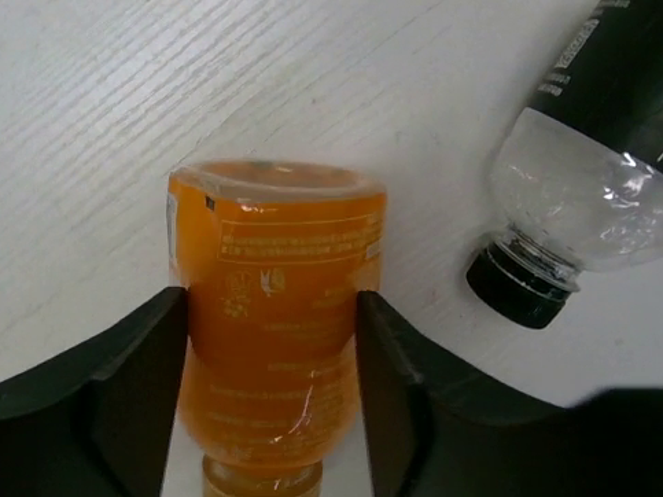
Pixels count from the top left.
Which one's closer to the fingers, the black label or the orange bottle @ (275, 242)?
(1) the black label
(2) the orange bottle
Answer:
2
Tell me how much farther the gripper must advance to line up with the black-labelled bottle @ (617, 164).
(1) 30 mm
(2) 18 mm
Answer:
1
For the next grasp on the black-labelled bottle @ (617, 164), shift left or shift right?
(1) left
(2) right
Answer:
2
